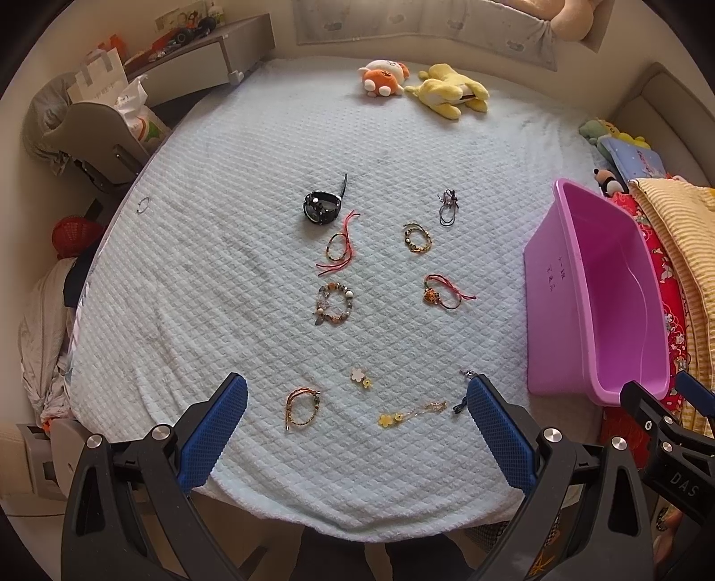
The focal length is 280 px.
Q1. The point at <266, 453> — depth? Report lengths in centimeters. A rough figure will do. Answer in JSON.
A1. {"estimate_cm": 35}

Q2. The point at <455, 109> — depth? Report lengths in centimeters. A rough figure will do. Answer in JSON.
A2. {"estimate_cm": 62}

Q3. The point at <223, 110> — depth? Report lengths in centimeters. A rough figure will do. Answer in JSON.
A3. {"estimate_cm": 68}

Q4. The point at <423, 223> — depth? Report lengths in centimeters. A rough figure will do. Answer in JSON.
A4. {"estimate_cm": 50}

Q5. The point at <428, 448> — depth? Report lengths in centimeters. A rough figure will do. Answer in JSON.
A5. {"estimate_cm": 36}

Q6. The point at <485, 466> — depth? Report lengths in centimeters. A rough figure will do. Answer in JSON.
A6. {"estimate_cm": 34}

